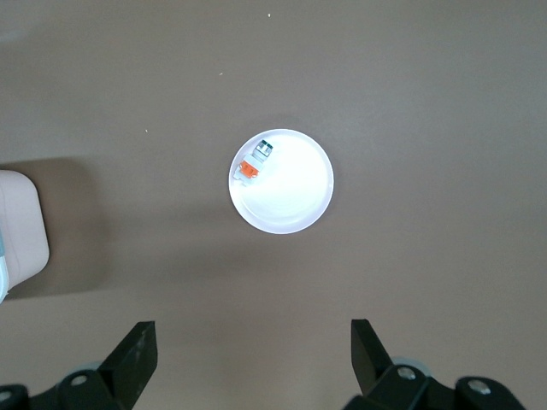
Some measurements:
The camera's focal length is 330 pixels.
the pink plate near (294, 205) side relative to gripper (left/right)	right
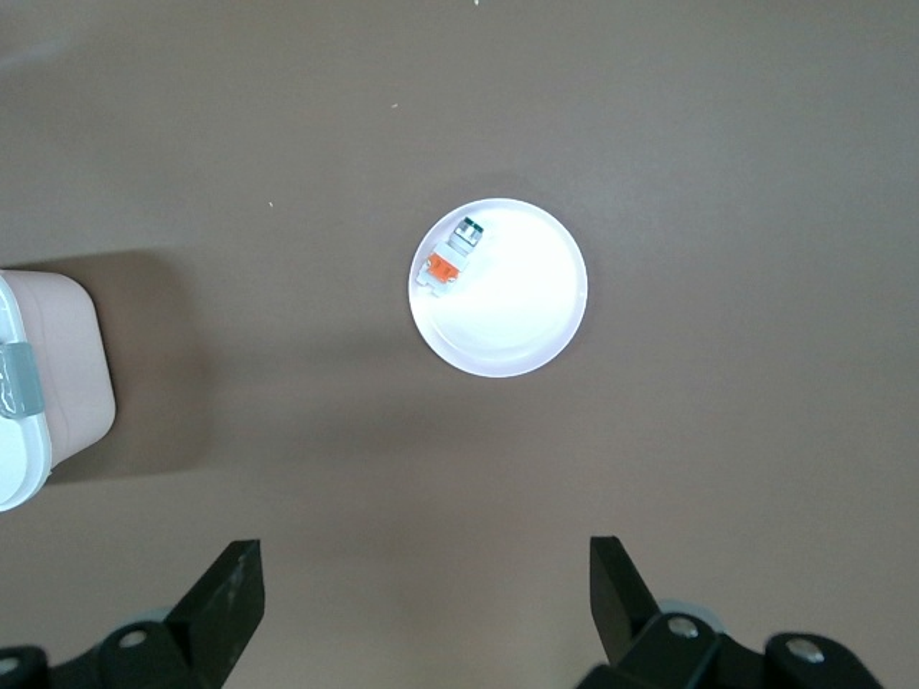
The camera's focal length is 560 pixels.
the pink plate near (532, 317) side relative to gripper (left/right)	right
